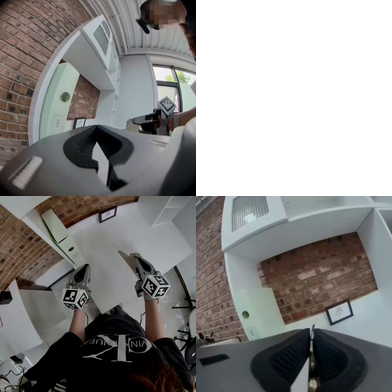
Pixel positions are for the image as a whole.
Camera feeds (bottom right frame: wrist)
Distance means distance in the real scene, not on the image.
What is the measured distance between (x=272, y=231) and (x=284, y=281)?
1.129 feet

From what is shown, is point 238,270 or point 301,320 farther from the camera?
point 301,320

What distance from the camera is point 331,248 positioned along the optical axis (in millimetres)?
549

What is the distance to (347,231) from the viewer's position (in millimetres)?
445

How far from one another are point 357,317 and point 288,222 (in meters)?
0.570

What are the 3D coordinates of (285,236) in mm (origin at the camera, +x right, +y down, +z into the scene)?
(-47, -261, 385)

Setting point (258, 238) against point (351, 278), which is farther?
point (351, 278)

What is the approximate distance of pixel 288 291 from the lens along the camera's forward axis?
0.628m

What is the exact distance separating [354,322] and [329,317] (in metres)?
0.139

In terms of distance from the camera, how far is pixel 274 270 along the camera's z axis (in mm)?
633

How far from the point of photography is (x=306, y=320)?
54.9cm

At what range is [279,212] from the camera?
272 millimetres

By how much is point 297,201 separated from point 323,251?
40.1 cm

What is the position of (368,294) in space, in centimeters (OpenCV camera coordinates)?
(45.3, 1.7, 46.2)

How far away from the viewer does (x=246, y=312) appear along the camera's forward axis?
1.053 ft

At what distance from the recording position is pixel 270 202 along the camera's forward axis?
279 mm

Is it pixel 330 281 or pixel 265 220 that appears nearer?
pixel 265 220
